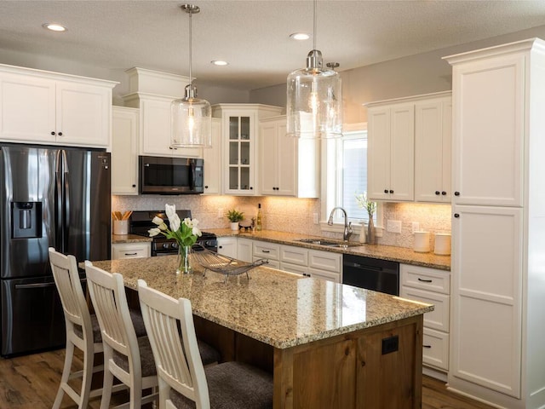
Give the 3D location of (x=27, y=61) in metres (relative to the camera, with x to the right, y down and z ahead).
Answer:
(-2.34, -1.36, 4.86)

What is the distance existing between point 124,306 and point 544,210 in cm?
270

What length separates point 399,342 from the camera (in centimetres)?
235

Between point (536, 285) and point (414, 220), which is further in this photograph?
point (414, 220)

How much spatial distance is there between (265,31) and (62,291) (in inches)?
95.3

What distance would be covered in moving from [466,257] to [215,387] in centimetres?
214

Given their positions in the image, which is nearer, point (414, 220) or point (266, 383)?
point (266, 383)

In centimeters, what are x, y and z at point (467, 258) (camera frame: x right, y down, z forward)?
(136, 38, 354)

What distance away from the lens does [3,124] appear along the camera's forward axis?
4.16 metres

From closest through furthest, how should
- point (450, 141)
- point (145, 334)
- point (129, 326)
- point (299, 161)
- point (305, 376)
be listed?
point (305, 376), point (129, 326), point (145, 334), point (450, 141), point (299, 161)

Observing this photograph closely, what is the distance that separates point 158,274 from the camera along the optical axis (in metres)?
3.11

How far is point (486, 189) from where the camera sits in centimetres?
342

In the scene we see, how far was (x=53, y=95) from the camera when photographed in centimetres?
440

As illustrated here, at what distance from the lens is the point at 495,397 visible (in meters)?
3.42

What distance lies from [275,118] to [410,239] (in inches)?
80.8

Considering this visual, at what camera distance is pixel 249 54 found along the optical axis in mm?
4727

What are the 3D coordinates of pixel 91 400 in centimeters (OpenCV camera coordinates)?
(-121, 131, 341)

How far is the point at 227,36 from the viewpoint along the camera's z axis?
13.6 ft

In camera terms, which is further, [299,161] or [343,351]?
[299,161]

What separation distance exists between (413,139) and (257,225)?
2.55 meters

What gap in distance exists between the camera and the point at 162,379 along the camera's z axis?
7.27ft

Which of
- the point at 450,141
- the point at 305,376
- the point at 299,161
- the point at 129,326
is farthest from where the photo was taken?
the point at 299,161

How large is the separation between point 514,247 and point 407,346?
4.41 feet
